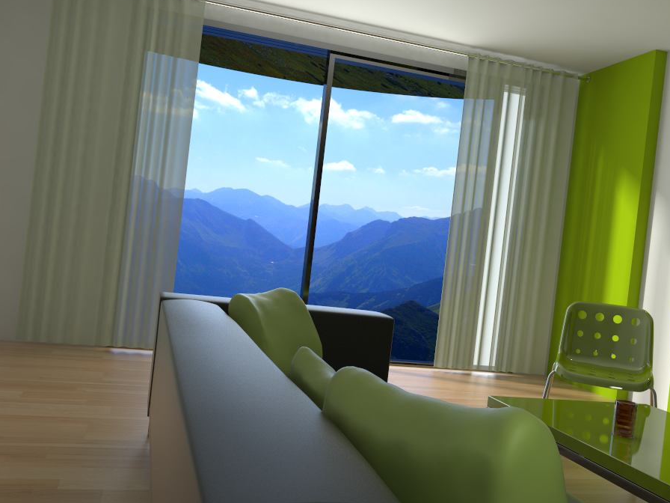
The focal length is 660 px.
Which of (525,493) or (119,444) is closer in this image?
(525,493)

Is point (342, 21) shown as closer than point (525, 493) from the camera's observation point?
No

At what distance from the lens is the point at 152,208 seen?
4.76 meters

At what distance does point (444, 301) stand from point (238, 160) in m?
6.59

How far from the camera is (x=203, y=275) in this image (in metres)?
11.1

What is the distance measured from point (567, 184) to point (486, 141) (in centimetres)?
93

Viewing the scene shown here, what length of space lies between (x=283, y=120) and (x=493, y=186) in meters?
6.53

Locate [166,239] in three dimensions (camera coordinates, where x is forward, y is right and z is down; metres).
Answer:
(4.78, -1.22, -0.09)

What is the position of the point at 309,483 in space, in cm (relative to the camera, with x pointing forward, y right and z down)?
(75, -3, 26)

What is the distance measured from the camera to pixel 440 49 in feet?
17.4

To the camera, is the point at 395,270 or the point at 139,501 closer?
the point at 139,501

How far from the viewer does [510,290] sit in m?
5.58

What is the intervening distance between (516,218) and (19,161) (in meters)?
3.84

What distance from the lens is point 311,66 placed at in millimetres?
11439

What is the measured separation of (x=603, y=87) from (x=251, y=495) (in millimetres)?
5554

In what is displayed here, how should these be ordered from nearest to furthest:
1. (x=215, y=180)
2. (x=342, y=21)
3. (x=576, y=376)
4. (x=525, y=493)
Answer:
(x=525, y=493) < (x=576, y=376) < (x=342, y=21) < (x=215, y=180)

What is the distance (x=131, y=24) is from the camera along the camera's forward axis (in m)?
4.69

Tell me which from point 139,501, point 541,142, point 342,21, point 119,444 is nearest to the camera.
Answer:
point 139,501

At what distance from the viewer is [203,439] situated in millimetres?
899

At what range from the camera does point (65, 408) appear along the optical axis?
3.13 metres

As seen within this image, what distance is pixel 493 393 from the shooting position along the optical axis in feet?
15.4

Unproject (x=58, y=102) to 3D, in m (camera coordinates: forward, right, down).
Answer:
(4.55, -1.90, -1.02)

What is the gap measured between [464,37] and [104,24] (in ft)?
8.77
